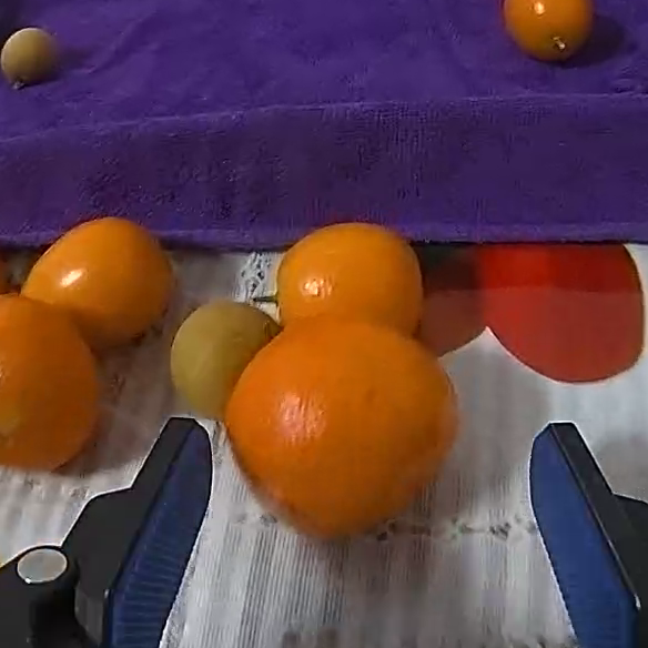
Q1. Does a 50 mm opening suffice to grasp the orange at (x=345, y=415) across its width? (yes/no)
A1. Yes

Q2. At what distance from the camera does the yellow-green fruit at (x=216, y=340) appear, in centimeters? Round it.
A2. 14 cm

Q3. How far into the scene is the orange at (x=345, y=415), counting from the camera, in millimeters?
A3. 113 mm

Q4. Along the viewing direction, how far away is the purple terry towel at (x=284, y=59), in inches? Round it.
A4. 10 in

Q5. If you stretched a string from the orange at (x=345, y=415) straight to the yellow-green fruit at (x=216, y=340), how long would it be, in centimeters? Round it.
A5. 4 cm

